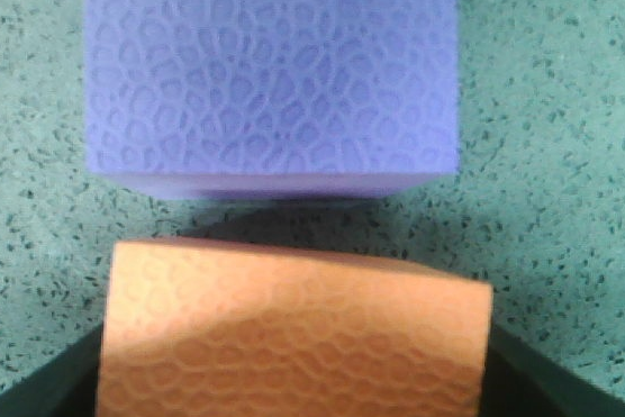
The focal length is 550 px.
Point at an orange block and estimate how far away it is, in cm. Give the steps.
Pixel: (281, 383)
Opposite edges: (101, 375), (476, 410)
Size in pixels = sqrt((476 - 101)^2 + (410 - 375)^2) = 377 px
True size ≈ 5.7 cm
Distance = focal length * true size / size in pixels = 550 * 5.7 / 377 = 8.3 cm
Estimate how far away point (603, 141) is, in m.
0.152
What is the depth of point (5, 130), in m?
0.146
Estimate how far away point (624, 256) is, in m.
0.151
